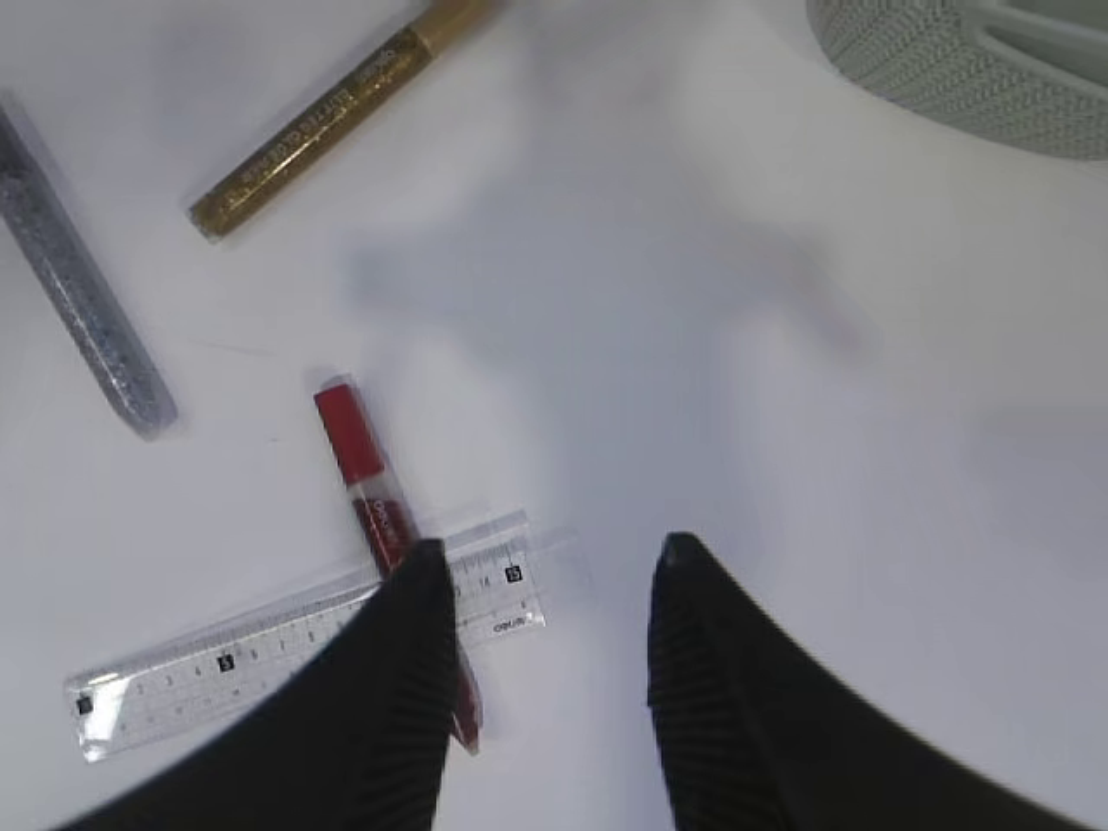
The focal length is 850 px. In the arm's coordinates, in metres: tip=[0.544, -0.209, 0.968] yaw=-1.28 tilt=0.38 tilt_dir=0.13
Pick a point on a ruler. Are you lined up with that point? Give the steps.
Ruler: pixel (213, 674)
Where the gripper would land: (509, 430)
Error right in the image ≈ -0.100 m
Error up in the image ≈ -0.079 m
Image right, in the arm's axes = (cos(yaw), sin(yaw)) = (cos(-1.28), sin(-1.28)) = (0.287, -0.958)
Image up, in the arm's axes = (-sin(yaw), cos(yaw)) = (0.958, 0.287)
Move = error right × image right + error up × image up = -0.100 × (0.287, -0.958) + (-0.079) × (0.958, 0.287) = (-0.104, 0.073) m
Goal = tip + move = (0.544, -0.209) + (-0.104, 0.073) = (0.440, -0.136) m
Distance to move = √((-0.104)² + 0.073²) = 0.127 m
Lined up (within 0.02 m)? 0.127 ≥ 0.02, so no
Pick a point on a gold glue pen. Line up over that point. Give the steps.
Gold glue pen: pixel (425, 38)
Where the gripper would land: (509, 430)
Error right in the image ≈ -0.028 m
Error up in the image ≈ 0.135 m
Image right, in the arm's axes = (cos(yaw), sin(yaw)) = (cos(-1.28), sin(-1.28)) = (0.287, -0.958)
Image up, in the arm's axes = (-sin(yaw), cos(yaw)) = (0.958, 0.287)
Move = error right × image right + error up × image up = -0.028 × (0.287, -0.958) + 0.135 × (0.958, 0.287) = (0.121, 0.066) m
Goal = tip + move = (0.544, -0.209) + (0.121, 0.066) = (0.665, -0.143) m
Distance to move = √(0.121² + 0.066²) = 0.138 m
Lined up already (within 0.02 m)? 0.138 ≥ 0.02, so no
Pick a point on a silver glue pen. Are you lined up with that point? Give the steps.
Silver glue pen: pixel (32, 212)
Where the gripper would land: (509, 430)
Error right in the image ≈ -0.156 m
Error up in the image ≈ 0.075 m
Image right, in the arm's axes = (cos(yaw), sin(yaw)) = (cos(-1.28), sin(-1.28)) = (0.287, -0.958)
Image up, in the arm's axes = (-sin(yaw), cos(yaw)) = (0.958, 0.287)
Move = error right × image right + error up × image up = -0.156 × (0.287, -0.958) + 0.075 × (0.958, 0.287) = (0.027, 0.171) m
Goal = tip + move = (0.544, -0.209) + (0.027, 0.171) = (0.571, -0.038) m
Distance to move = √(0.027² + 0.171²) = 0.173 m
Lined up (within 0.02 m)? 0.173 ≥ 0.02, so no
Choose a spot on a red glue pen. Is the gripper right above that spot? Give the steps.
Red glue pen: pixel (374, 489)
Where the gripper would land: (509, 430)
Error right in the image ≈ -0.046 m
Error up in the image ≈ -0.019 m
Image right, in the arm's axes = (cos(yaw), sin(yaw)) = (cos(-1.28), sin(-1.28)) = (0.287, -0.958)
Image up, in the arm's axes = (-sin(yaw), cos(yaw)) = (0.958, 0.287)
Move = error right × image right + error up × image up = -0.046 × (0.287, -0.958) + (-0.019) × (0.958, 0.287) = (-0.031, 0.039) m
Goal = tip + move = (0.544, -0.209) + (-0.031, 0.039) = (0.513, -0.170) m
Distance to move = √((-0.031)² + 0.039²) = 0.050 m
Lined up (within 0.02 m)? 0.050 ≥ 0.02, so no
